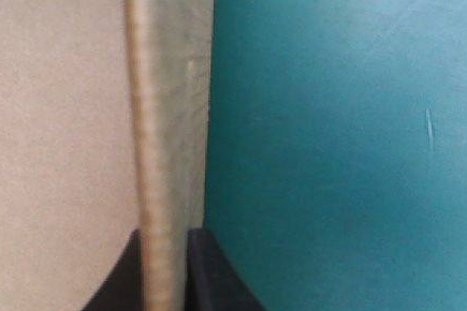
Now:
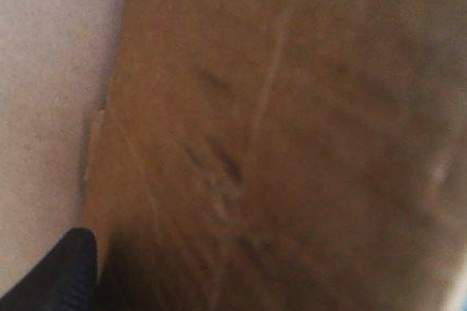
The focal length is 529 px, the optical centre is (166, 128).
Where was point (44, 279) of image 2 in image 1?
on the gripper
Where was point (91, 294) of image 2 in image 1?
on the gripper
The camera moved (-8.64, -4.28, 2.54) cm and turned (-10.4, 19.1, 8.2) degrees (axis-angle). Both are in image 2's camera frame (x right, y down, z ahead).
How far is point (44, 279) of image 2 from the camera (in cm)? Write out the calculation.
In image 1: it moves with the camera, so can't triangulate
Depth by eye ~ 9.3 cm
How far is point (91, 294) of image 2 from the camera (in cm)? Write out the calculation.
In image 1: it moves with the camera, so can't triangulate
Depth by eye ~ 11.2 cm
